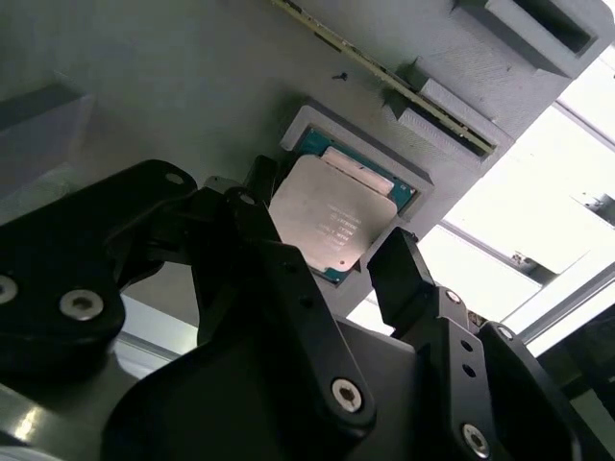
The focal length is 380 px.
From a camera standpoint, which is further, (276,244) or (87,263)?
(276,244)

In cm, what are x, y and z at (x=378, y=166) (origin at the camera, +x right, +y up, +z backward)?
(2.6, 2.2, -13.8)

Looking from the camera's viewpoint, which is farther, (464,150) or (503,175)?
(503,175)

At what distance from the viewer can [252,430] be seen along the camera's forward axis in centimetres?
6.1

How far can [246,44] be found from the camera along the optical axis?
0.422 ft

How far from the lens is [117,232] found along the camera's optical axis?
8.1 centimetres

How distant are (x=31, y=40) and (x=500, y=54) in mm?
161

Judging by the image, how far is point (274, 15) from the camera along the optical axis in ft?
0.406

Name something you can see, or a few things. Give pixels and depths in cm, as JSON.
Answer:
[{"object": "grey fixture", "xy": [193, 86], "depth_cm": 13.7}, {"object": "cpu", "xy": [326, 219], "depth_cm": 14.6}]

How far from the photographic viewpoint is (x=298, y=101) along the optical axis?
13.8 centimetres

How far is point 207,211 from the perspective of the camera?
111 mm

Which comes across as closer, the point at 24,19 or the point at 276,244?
the point at 276,244

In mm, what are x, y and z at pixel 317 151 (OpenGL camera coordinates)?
(4, 27, -135)

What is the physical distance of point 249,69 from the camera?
0.133 metres

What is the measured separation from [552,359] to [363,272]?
5.028 feet

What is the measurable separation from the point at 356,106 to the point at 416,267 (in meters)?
0.061

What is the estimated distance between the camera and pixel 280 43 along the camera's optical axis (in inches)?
5.04

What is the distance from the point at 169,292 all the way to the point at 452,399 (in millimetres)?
153
